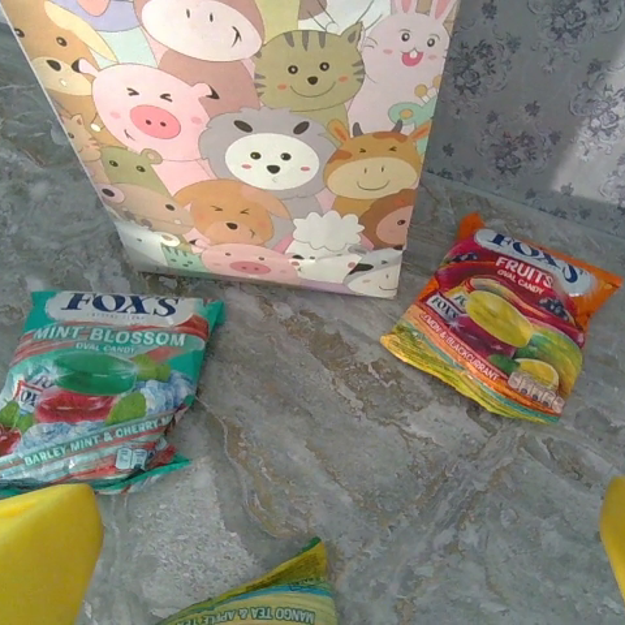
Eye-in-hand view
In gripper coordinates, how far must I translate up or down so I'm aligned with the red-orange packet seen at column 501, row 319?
8.6 centimeters down
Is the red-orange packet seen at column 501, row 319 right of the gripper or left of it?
right
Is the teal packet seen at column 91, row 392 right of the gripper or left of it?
left
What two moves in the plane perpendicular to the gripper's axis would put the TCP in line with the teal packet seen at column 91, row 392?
15.4 centimeters left; 10.2 centimeters down
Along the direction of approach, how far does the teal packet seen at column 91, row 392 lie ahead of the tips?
18.7 centimeters
